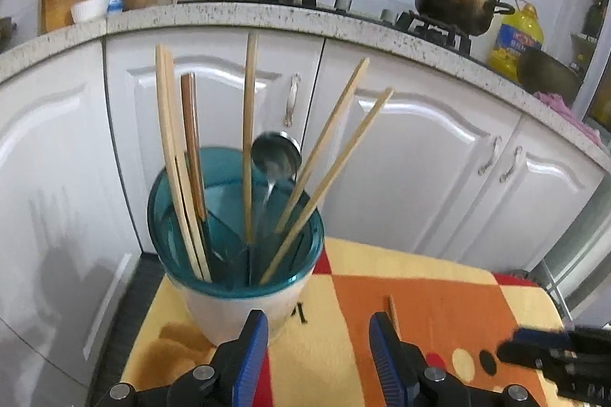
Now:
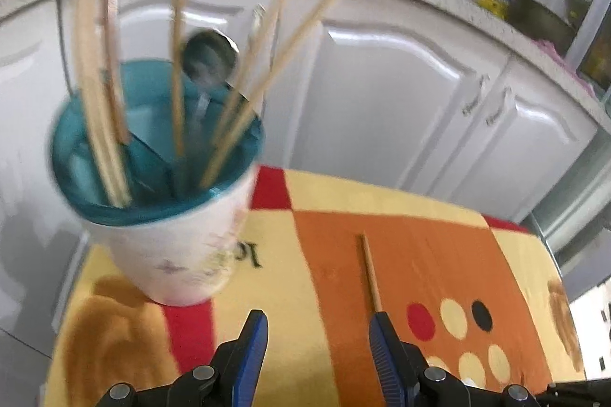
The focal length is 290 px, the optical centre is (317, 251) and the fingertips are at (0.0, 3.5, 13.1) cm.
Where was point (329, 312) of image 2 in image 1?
[361, 362]
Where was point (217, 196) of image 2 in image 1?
[295, 282]
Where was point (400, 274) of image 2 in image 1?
[419, 329]
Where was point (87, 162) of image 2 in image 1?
[175, 233]
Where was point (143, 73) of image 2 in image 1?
[217, 158]
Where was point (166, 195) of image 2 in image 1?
[243, 272]
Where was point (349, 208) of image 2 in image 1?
[378, 273]
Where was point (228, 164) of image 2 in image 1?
[293, 248]
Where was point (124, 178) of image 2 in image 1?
[202, 249]
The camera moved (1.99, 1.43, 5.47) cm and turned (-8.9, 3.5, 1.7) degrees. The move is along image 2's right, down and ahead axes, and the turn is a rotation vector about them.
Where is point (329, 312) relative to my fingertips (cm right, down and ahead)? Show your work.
In image 1: (361, 362)
Lens distortion: too large to triangulate
Estimated depth ≈ 22.4 cm
Right of the camera = (x − centre x) × depth / focal length = (329 − 317) × 22.4 / 290 = 0.9 cm
Down from the camera = (y − centre y) × depth / focal length = (312 − 251) × 22.4 / 290 = 4.7 cm
From the fingertips = (right, down, depth) − fingertips = (0.9, 4.7, 22.4) − (0.0, 3.5, 13.1) = (0.9, 1.2, 9.3) cm
If I closed now, would that point be between the fingertips? no
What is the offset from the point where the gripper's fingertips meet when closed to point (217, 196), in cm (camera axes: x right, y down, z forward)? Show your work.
In image 1: (295, 282)
Lens distortion: too large to triangulate
Estimated depth ≈ 11.9 cm
Right of the camera ≈ -4.3 cm
Down from the camera ≈ -2.4 cm
From the fingertips = (right, down, depth) − fingertips = (-4.3, -2.4, 11.9) − (0.0, 3.5, 13.1) = (-4.3, -5.9, -1.2) cm
If I closed now, would that point be between the fingertips? no
